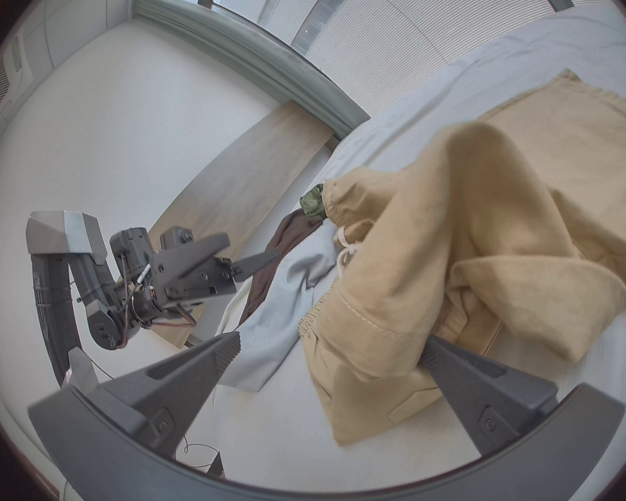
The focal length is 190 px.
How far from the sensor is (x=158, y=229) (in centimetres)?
67.9

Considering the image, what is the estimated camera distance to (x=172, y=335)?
0.65 metres

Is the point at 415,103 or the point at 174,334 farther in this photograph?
the point at 174,334

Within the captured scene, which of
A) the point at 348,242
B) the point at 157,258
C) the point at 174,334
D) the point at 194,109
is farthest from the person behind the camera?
the point at 194,109

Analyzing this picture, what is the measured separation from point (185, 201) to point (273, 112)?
76.4 cm

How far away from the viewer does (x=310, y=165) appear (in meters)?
1.10

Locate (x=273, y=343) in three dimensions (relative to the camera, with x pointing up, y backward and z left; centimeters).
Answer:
(-13.9, -26.0, 6.0)

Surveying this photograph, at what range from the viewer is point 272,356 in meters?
0.26

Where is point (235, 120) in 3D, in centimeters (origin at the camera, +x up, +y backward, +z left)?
(77.5, -93.6, 48.4)

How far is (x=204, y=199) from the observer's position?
780 mm

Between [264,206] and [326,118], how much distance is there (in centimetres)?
74.9

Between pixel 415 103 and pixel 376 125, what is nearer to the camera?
pixel 415 103

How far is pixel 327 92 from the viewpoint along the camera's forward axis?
0.89 meters

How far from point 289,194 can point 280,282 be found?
775 millimetres

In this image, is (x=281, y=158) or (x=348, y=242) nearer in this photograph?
(x=348, y=242)

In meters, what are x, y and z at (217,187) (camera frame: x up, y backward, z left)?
(0.296, -0.812, 0.458)

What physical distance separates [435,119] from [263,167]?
83.1 cm

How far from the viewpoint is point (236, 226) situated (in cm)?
82.4

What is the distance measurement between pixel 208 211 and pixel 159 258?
0.76m

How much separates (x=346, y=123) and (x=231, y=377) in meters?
1.33

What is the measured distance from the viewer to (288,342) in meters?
0.26

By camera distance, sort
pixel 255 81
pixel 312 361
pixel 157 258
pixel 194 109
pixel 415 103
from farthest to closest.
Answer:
pixel 255 81 → pixel 194 109 → pixel 415 103 → pixel 312 361 → pixel 157 258

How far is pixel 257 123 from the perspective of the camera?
36.84 inches
